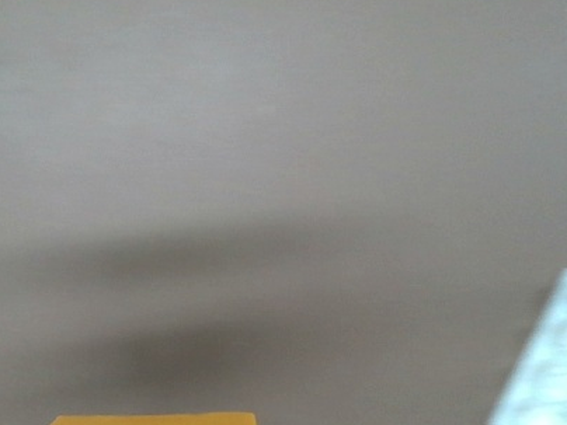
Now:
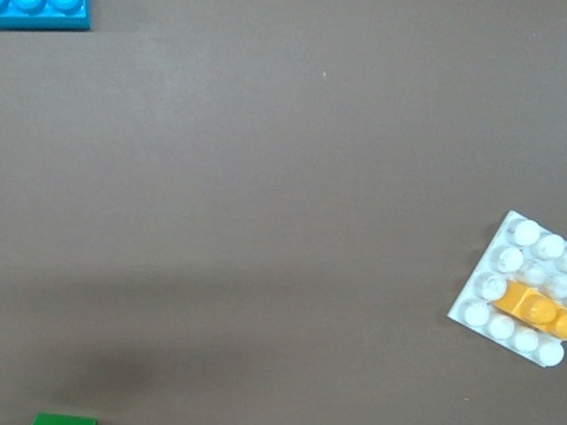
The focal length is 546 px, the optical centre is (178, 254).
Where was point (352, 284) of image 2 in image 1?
[352, 400]
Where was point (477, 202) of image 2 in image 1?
[522, 261]
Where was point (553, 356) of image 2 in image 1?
out of view
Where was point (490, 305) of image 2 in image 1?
[558, 406]
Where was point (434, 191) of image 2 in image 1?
[455, 254]
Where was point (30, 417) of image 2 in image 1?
out of view
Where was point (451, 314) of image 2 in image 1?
[500, 424]
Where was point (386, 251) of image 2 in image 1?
[395, 348]
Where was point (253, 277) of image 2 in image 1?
[205, 409]
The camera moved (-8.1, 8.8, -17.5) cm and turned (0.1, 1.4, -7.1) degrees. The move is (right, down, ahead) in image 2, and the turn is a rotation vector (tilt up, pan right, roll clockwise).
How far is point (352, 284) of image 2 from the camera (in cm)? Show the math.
Match in image 1: (352, 400)
Lens distortion: small
Without the rotation = (352, 400) rotated by (-0.1, -1.4, 7.1) degrees = (318, 419)
Disparity in y = 419 − 284 = 135 px
Pixels from centre = 419 − 254 = 165 px
Depth = (focal length × move down − pixels from centre × move ahead) ÷ disparity = (546 × 8.8 − 165 × (-17.5)) ÷ 135 = (4804.8 − (-2887.5)) ÷ 135 = 7692.3 ÷ 135 = 57.0 cm
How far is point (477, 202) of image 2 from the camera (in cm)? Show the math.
Match in image 1: (522, 261)
Lens distortion: small
Without the rotation = (522, 261) rotated by (-0.1, -1.4, 7.1) degrees = (500, 303)
Disparity in y = 303 − 202 = 101 px
Pixels from centre = 303 − 254 = 49 px
Depth = (focal length × move down − pixels from centre × move ahead) ÷ disparity = (546 × 8.8 − 49 × (-17.5)) ÷ 101 = (4804.8 − (-857.5)) ÷ 101 = 5662.3 ÷ 101 = 56.1 cm
